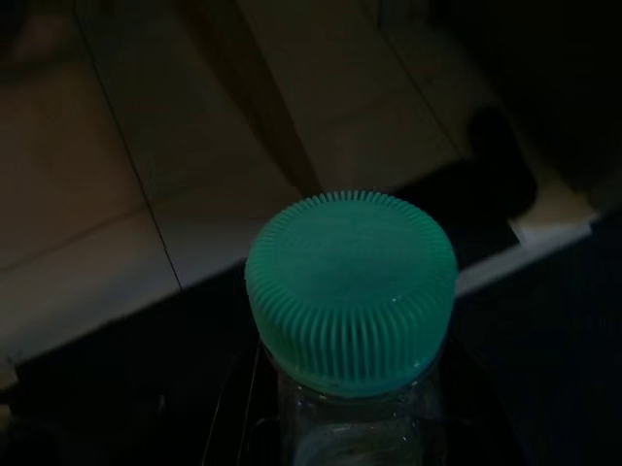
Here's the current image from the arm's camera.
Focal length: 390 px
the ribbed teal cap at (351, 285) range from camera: 63 mm
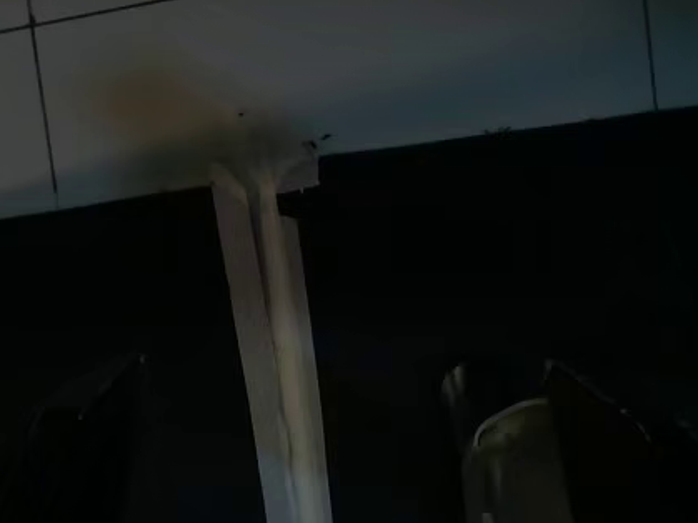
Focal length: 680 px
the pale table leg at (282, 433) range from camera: 618 mm
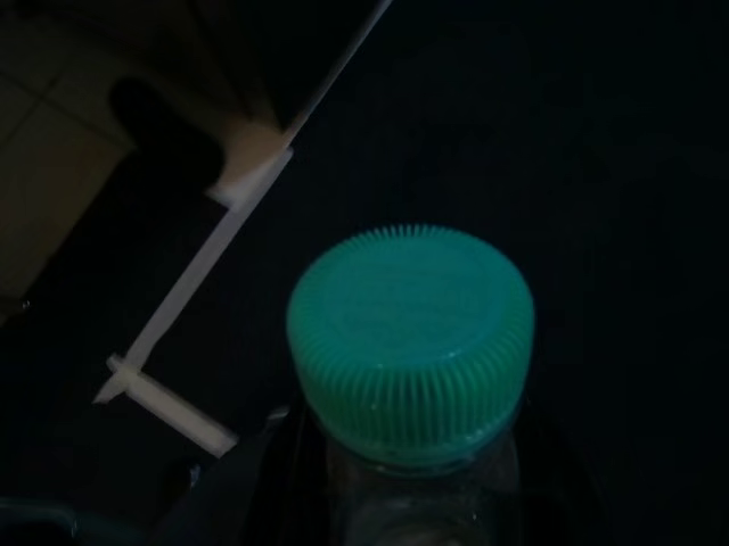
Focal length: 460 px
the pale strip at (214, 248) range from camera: 627 mm
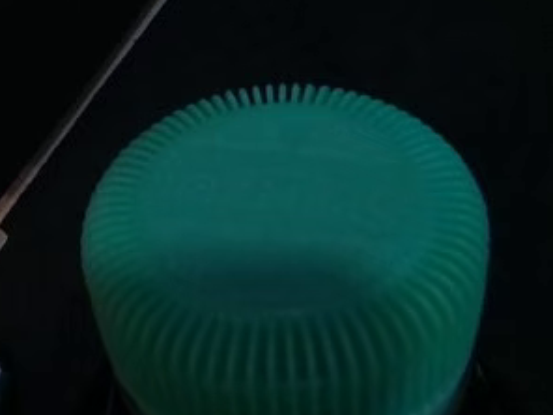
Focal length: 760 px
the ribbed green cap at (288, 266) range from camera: 65 mm
